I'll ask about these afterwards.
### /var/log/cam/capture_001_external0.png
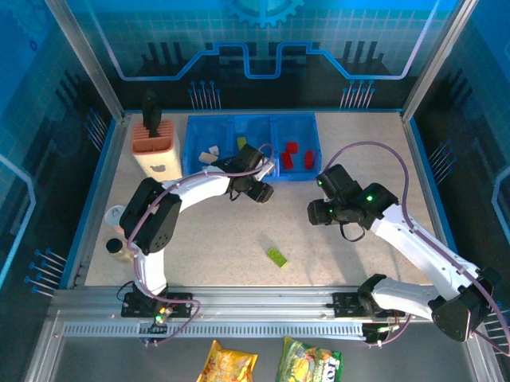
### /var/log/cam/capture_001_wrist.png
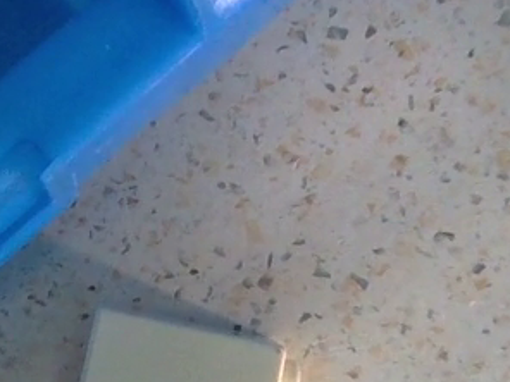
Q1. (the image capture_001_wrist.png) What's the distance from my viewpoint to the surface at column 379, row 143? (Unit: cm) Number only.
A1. 15.6

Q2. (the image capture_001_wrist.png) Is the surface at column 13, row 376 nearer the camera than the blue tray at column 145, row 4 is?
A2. no

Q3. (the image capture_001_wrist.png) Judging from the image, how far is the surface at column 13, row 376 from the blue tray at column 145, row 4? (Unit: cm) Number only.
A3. 8.8

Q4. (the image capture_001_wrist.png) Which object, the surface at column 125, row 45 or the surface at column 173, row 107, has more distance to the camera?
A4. surface at column 173, row 107

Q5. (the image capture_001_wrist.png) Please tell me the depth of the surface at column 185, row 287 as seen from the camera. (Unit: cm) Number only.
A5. 14.6

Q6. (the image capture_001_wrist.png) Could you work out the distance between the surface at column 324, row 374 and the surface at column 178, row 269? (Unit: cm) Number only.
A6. 4.0

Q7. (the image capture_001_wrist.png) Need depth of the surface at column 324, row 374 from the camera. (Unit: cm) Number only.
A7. 14.9

